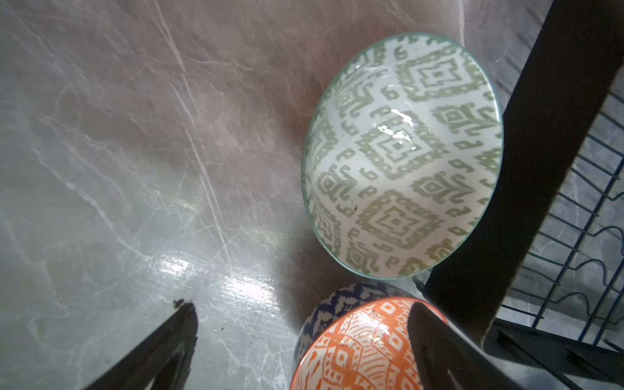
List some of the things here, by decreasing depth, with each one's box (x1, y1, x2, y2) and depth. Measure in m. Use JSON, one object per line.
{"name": "orange patterned bowl", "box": [290, 297, 448, 390], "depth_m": 0.192}
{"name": "green patterned bowl", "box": [302, 33, 502, 279], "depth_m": 0.162}
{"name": "blue patterned bowl", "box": [292, 281, 413, 372], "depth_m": 0.139}

